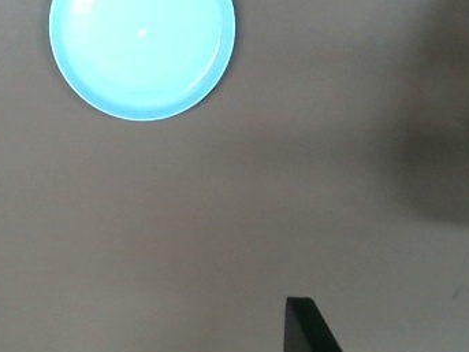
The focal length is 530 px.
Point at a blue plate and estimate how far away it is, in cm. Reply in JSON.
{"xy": [144, 23], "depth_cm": 53.7}
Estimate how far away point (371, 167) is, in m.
0.567
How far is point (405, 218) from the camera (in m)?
0.577
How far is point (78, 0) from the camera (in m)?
0.531
